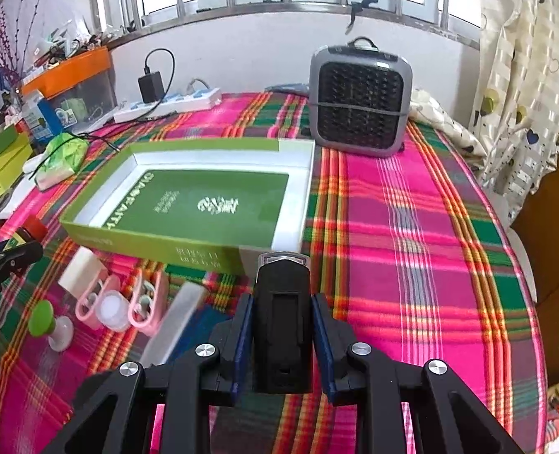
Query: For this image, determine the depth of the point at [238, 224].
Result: 8.6 in
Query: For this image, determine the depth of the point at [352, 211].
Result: 8.9 in
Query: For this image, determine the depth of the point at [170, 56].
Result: 21.1 in
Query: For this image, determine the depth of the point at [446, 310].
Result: 6.0 in
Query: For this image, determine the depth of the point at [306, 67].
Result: 21.8 in
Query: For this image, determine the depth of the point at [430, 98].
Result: 15.3 in
